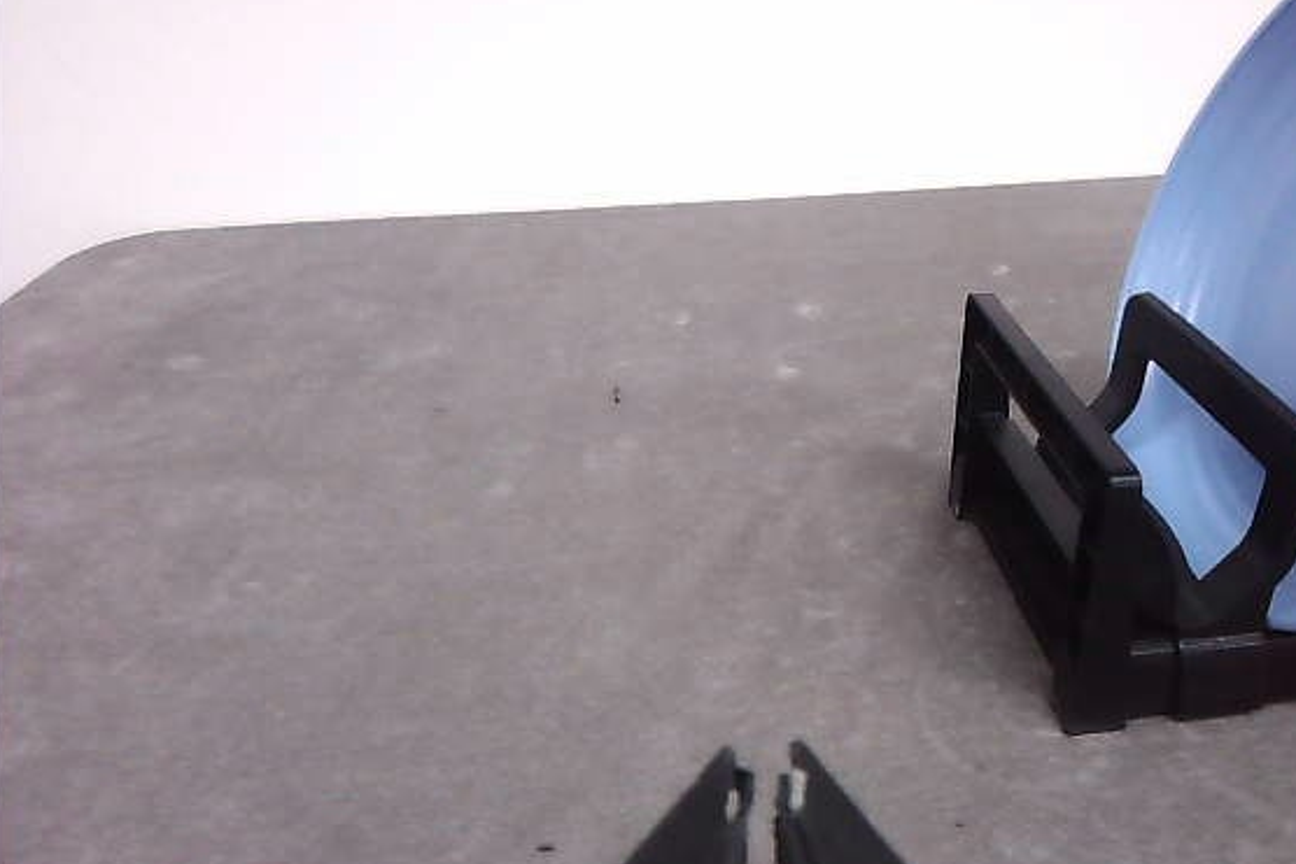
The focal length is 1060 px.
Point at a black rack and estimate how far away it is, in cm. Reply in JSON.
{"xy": [1143, 636], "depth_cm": 28.5}
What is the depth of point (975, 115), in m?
0.69
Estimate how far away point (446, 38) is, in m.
0.65
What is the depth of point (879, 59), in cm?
66.7
